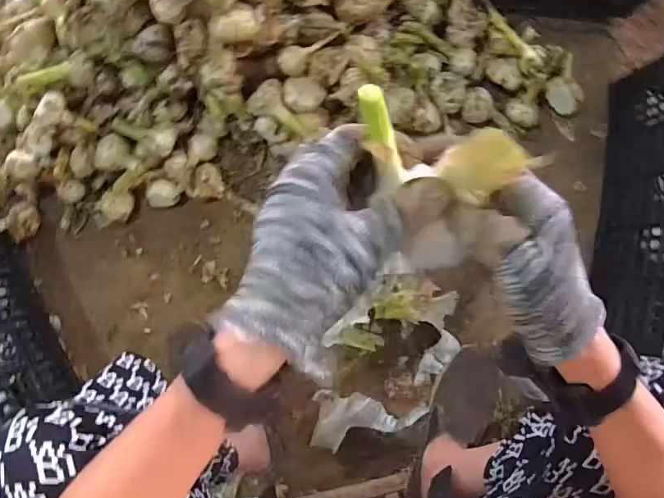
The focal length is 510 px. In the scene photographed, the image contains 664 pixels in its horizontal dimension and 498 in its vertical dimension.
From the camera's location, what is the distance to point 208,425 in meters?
0.252

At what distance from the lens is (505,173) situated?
0.240 meters

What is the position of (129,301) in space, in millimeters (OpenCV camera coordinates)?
(-307, 75, 724)

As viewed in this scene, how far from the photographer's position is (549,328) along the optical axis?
24.3cm

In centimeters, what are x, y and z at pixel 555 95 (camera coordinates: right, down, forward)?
(35.1, -25.1, 71.7)

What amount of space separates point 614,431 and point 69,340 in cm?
75.0

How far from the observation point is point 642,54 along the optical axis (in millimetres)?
769

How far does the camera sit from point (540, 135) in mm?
748

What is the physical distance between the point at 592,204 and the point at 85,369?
0.864 meters

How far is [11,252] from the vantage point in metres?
0.689

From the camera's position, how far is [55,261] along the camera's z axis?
28.66 inches

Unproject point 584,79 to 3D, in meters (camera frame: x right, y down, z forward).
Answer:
(0.431, -0.303, 0.756)

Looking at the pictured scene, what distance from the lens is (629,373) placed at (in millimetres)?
257

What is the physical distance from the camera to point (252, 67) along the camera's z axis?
0.631 m

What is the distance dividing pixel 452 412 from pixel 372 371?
13.0 cm

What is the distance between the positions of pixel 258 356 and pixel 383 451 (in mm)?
556
